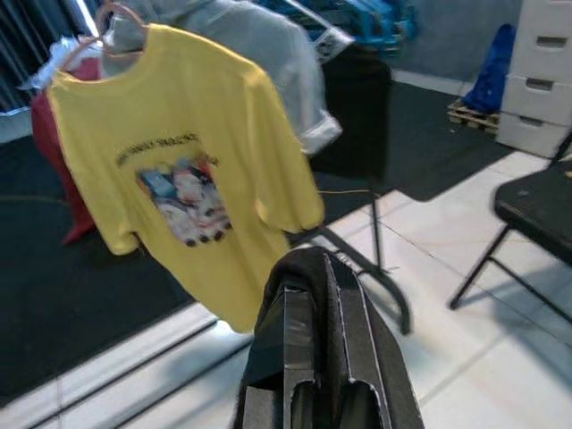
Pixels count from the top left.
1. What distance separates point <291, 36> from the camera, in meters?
0.421 meters
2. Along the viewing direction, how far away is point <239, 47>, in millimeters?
435 millimeters
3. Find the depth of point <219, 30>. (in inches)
17.0 inches
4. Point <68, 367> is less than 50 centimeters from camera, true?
no
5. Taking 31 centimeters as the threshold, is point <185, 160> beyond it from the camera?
yes
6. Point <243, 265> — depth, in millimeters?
652 millimeters
